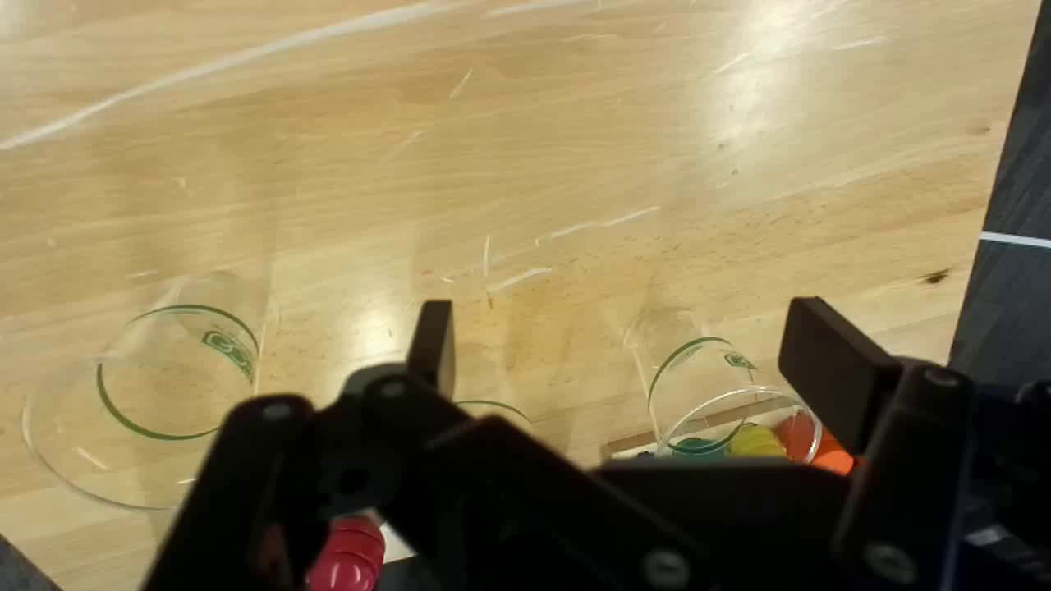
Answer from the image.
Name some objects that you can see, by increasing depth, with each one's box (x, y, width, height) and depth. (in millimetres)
1. clear glass beaker: [625, 308, 196, 155]; 341 mm
2. clear glass beaker: [22, 272, 255, 237]; 380 mm
3. clear glass beaker: [454, 343, 78, 90]; 417 mm
4. yellow ball: [729, 424, 58, 33]; 449 mm

